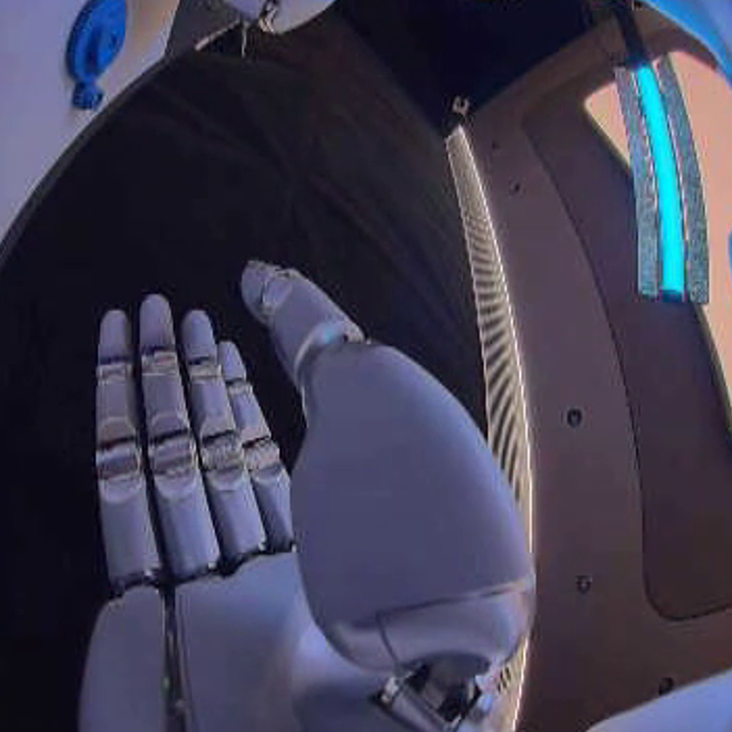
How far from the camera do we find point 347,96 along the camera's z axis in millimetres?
1262

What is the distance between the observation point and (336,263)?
36.61 inches

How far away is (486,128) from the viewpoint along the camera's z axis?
2124 millimetres

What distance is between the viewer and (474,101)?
2.19 meters

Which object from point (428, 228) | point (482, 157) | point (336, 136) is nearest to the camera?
point (336, 136)

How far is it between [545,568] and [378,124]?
2280 millimetres

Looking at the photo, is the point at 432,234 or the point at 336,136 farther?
the point at 432,234

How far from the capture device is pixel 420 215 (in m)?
1.54

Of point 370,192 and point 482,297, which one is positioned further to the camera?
point 482,297

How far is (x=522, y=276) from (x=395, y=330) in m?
1.25

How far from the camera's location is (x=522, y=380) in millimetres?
1695

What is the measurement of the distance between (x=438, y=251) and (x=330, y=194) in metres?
0.85

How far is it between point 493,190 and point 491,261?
0.53 meters

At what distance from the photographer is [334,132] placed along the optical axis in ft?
3.59

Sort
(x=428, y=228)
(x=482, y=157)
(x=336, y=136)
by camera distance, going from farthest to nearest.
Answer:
(x=482, y=157) → (x=428, y=228) → (x=336, y=136)

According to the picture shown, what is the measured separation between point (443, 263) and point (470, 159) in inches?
50.30

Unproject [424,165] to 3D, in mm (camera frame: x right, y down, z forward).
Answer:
(442, -1124, 1808)

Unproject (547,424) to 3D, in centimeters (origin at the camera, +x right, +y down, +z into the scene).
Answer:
(111.0, 26.4, 152.7)

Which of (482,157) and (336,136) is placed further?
(482,157)

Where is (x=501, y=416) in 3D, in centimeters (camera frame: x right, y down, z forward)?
(83.5, 23.4, 162.7)

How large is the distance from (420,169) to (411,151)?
11.9 cm

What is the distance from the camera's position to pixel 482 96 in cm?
214.6

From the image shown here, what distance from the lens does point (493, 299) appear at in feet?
6.15
